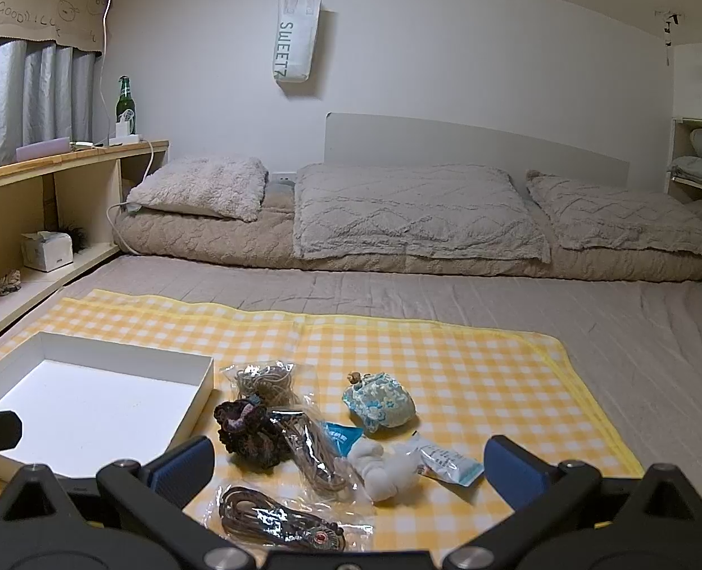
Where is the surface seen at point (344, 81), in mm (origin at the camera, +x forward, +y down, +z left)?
(1273, -679, 21)

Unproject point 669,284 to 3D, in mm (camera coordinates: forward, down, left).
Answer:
(1053, -36, -1014)

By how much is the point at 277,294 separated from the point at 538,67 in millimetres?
1197

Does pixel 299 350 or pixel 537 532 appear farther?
pixel 299 350

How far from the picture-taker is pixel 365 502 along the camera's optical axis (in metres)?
0.369

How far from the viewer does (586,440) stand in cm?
45.9

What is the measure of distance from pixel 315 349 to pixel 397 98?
98.2 centimetres

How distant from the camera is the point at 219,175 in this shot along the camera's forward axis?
1097mm

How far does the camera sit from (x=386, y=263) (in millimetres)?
1060

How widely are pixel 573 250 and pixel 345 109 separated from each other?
32.91 inches

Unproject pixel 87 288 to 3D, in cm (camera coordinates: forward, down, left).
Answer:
(81.4, -1.0, 59.6)

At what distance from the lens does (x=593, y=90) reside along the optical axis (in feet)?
4.093

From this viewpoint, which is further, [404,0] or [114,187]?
[404,0]

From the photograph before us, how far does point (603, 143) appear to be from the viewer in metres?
1.316

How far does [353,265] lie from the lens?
3.472 ft

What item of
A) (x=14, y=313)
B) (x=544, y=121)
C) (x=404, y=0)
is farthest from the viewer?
(x=544, y=121)

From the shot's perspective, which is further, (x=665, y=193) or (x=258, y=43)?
(x=665, y=193)

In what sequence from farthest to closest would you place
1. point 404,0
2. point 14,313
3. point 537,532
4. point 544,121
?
point 544,121 → point 404,0 → point 14,313 → point 537,532

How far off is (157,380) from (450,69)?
1272mm

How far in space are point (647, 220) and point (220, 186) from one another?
4.333ft

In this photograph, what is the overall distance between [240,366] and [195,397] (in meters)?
0.161

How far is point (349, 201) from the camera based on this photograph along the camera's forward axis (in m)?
1.112

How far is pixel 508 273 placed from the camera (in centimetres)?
107.1
